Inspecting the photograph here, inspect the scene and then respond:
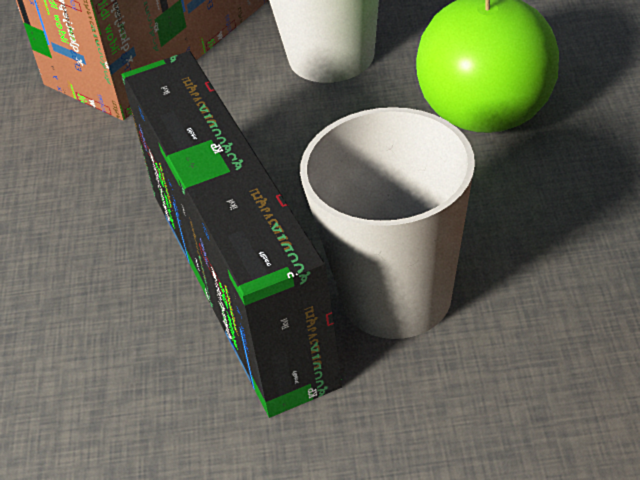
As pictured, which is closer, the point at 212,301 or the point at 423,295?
the point at 423,295

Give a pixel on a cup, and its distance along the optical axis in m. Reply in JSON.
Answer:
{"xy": [384, 184], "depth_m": 0.585}

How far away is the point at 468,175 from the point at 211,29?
0.28 meters

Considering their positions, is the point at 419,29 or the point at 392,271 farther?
the point at 419,29

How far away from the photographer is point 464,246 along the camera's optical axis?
618 mm

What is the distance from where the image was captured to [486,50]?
625 mm

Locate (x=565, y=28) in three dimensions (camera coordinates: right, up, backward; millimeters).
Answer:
(152, 131, -738)

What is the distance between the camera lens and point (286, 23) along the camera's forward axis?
2.285 ft

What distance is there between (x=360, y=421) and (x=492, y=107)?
192mm

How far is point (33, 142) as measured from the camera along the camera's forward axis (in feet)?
2.33

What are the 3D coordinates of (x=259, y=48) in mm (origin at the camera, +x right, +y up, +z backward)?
(-38, 121, -754)

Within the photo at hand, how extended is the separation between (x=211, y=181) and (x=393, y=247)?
3.52 inches

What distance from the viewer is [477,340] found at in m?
0.57

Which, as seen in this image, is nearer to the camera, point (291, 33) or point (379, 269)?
point (379, 269)

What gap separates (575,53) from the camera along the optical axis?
0.72 m

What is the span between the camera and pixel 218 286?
0.55 m

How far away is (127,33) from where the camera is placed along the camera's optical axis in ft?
2.26

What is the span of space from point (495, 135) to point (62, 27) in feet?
0.84
